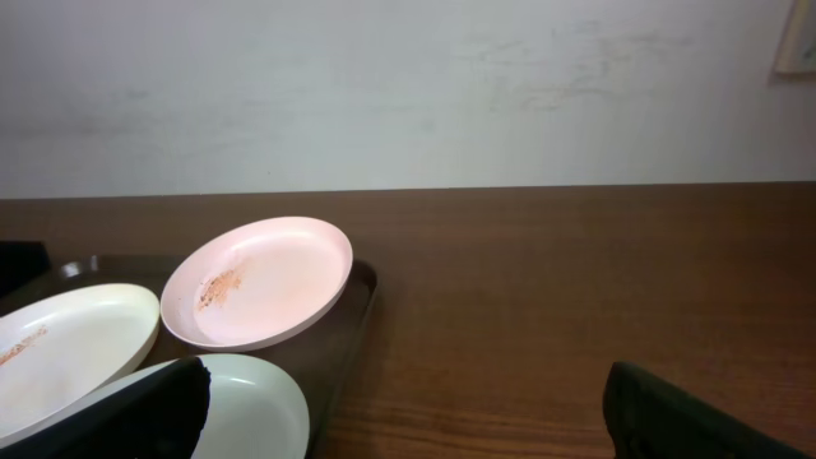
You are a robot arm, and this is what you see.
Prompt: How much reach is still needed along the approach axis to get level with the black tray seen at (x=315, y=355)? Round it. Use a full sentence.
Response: Projected onto the approach axis, the distance from the fingertips to the black tray seen at (x=315, y=355) comes to 0.20 m.

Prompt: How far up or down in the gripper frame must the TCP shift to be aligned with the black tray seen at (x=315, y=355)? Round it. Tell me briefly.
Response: You'd move 0.17 m down.

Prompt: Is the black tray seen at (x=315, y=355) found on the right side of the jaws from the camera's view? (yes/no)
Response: No.

